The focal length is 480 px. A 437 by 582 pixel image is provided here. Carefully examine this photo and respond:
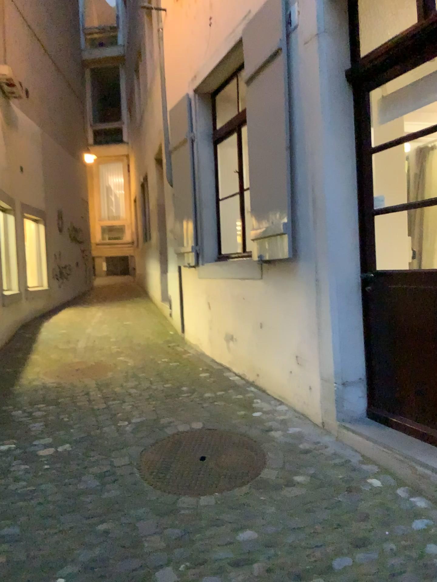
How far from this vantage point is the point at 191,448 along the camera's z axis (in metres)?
2.92

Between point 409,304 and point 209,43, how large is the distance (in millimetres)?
3304

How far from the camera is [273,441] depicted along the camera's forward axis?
2.96 m

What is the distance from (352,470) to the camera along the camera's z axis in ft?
8.44

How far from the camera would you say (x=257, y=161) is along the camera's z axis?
11.9ft

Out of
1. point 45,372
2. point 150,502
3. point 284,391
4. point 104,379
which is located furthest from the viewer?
point 45,372

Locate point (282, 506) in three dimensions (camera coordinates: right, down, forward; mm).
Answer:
(305, 1050, 2285)

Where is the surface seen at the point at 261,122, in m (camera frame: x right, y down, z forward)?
(0.32, -1.18, 3.52)

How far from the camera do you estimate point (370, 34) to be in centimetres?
339

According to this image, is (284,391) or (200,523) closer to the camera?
(200,523)

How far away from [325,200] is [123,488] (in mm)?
1986

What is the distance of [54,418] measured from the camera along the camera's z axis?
3418 millimetres

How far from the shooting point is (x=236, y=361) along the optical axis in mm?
4363

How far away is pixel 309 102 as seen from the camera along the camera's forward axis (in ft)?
9.69

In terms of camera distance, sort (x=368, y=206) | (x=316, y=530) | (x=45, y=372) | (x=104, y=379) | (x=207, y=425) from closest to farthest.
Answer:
(x=316, y=530)
(x=368, y=206)
(x=207, y=425)
(x=104, y=379)
(x=45, y=372)

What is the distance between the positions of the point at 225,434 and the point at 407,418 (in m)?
1.10

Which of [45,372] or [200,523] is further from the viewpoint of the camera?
[45,372]

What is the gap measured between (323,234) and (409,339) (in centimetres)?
79

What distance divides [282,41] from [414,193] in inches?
53.2

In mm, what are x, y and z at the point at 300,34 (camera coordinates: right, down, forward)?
(515, -1557, 3006)

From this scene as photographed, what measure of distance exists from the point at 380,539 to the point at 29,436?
2.21m

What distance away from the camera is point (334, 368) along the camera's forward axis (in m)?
3.04

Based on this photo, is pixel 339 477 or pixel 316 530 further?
pixel 339 477
